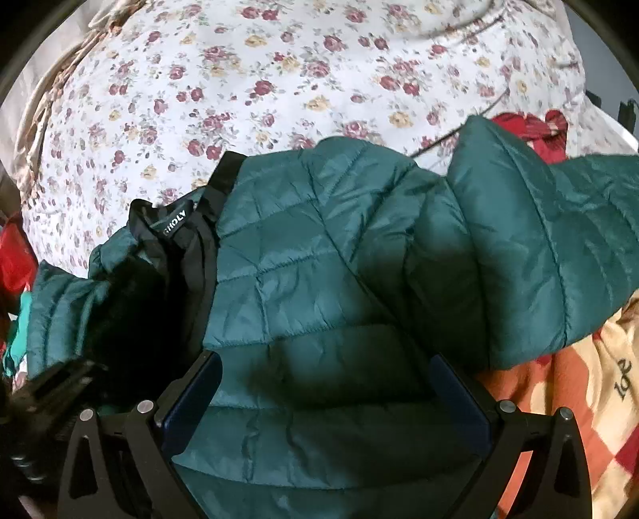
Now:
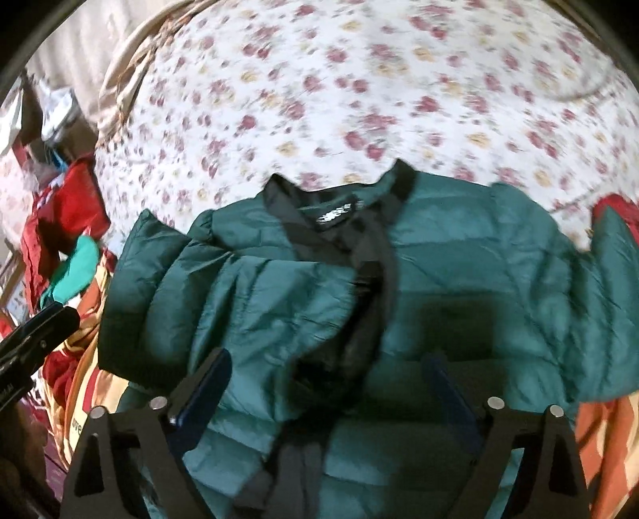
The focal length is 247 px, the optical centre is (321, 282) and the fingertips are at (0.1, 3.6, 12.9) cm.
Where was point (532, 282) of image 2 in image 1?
[355, 232]
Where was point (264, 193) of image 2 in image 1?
[129, 219]
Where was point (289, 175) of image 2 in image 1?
[152, 196]
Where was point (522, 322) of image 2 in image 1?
[347, 282]
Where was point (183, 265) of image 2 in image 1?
[67, 298]
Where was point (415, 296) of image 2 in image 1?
[232, 281]
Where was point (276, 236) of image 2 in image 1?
[138, 255]
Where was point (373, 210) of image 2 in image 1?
[202, 208]
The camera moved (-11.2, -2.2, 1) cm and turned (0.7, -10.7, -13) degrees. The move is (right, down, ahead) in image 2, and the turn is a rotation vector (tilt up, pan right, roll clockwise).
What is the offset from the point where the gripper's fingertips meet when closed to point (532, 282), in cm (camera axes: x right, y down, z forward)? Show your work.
In image 1: (355, 232)
Lens distortion: too large to triangulate
Estimated depth ≈ 14.8 cm
Right of the camera ≈ 17.3 cm
Down from the camera ≈ 0.0 cm
Offset = (right, down, depth) - fingertips = (17.3, 0.0, 14.8) - (0.1, 3.6, 12.9) = (17.2, -3.6, 1.9) cm
Between the fingers? no
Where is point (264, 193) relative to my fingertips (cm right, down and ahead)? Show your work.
In image 1: (129, 219)
Lens distortion: too large to triangulate
Estimated depth ≈ 28.0 cm
Right of the camera ≈ -7.0 cm
Down from the camera ≈ -10.9 cm
Offset = (right, down, depth) - fingertips = (-7.0, -10.9, 28.0) - (0.1, 3.6, 12.9) = (-7.1, -14.5, 15.1) cm
Between the fingers? no
